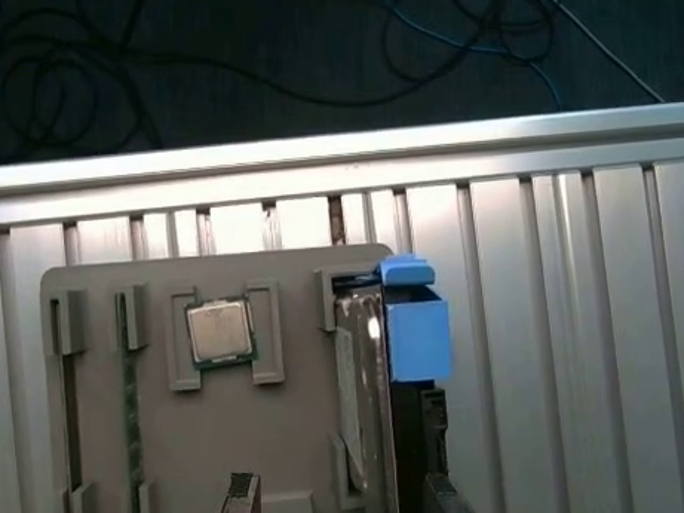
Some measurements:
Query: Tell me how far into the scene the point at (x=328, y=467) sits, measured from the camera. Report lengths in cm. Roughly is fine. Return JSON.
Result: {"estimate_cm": 34}
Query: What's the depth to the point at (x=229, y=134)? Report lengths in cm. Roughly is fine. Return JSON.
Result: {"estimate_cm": 121}
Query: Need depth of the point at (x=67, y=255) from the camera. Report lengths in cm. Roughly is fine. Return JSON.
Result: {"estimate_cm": 34}
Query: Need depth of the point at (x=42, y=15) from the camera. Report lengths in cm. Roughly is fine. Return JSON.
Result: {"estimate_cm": 119}
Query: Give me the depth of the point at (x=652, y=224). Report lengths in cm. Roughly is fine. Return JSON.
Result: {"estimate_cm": 38}
